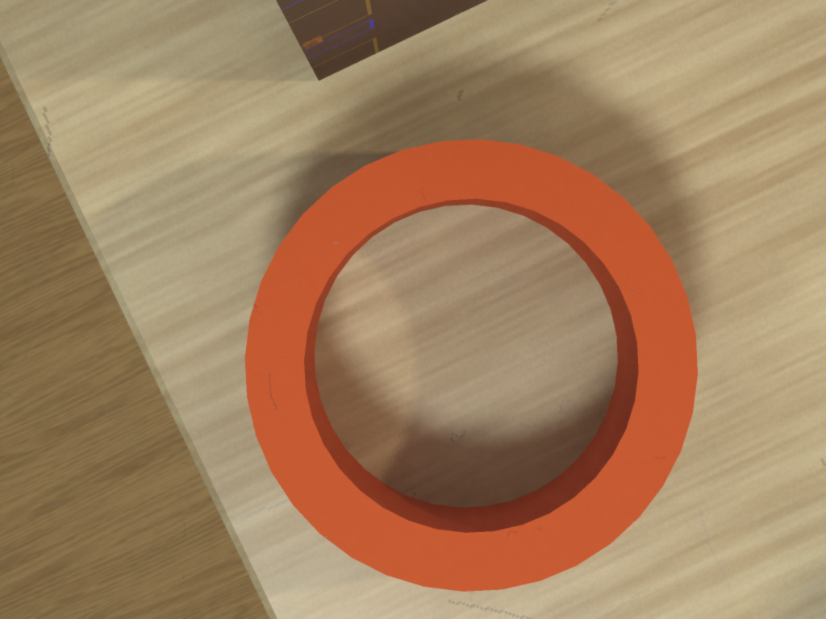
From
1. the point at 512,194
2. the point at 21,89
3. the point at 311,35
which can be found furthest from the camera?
the point at 21,89

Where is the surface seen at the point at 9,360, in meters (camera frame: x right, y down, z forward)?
(-0.254, 0.032, 1.289)

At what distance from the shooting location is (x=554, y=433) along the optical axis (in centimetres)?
51.4

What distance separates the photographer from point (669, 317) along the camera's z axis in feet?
1.525

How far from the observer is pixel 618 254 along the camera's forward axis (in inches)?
18.29

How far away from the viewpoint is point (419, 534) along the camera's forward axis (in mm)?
466

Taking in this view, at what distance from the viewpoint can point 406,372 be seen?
513 mm

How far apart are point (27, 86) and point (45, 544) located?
817 millimetres

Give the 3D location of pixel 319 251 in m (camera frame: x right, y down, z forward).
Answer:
(-0.021, -0.013, 0.465)

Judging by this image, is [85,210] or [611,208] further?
[85,210]

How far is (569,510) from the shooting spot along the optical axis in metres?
0.466

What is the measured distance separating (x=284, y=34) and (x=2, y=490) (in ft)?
2.730

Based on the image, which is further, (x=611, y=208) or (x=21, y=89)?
(x=21, y=89)

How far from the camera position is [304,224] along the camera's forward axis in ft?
1.523

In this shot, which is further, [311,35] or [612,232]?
[612,232]

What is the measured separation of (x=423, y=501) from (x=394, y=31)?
11.7cm

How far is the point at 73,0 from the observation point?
51.1cm

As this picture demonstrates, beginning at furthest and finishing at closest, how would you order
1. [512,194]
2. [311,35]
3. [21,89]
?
[21,89] → [512,194] → [311,35]

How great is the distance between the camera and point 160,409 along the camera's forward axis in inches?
50.77

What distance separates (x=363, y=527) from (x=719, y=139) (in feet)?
0.444

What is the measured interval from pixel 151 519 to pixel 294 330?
0.847 meters

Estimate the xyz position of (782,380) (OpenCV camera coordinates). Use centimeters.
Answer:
(9.2, 1.8, 51.3)

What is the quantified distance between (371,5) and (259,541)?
0.157 m
